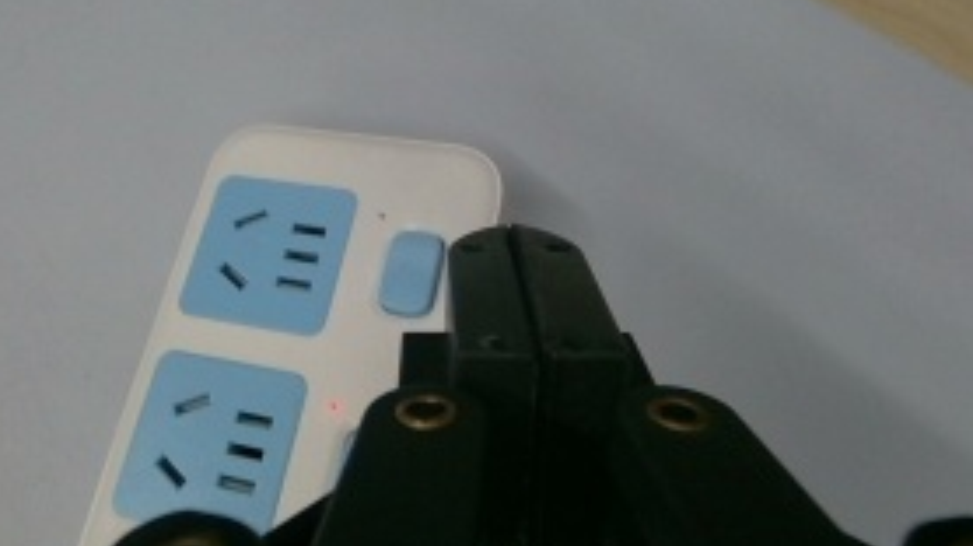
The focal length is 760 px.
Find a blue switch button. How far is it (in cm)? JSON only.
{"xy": [418, 250], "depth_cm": 16.1}
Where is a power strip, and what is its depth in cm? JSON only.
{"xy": [330, 218], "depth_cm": 16.6}
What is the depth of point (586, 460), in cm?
7.9
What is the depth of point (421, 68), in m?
0.211
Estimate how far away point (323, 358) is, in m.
0.154
